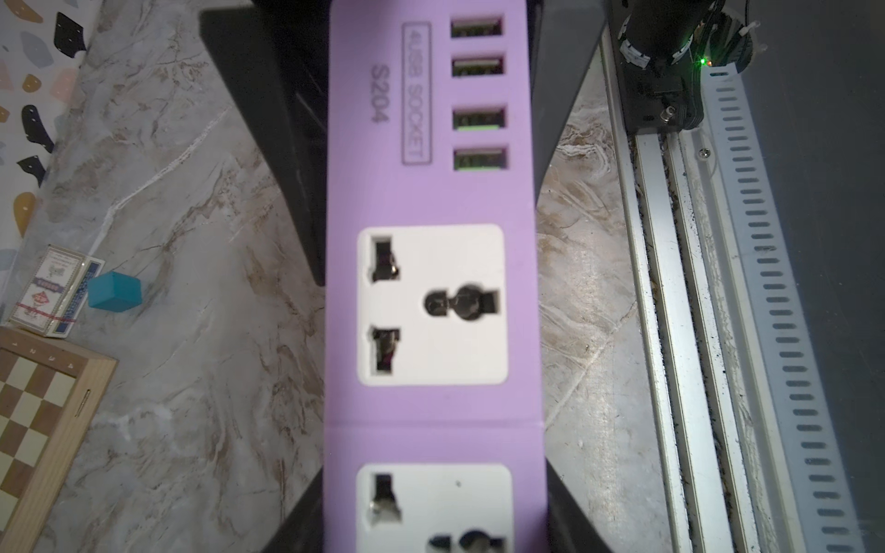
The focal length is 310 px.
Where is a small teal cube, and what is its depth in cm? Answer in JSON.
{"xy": [115, 291], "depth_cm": 32.2}
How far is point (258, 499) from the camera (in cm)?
28.1
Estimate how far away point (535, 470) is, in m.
0.06
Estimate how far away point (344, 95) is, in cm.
7.5
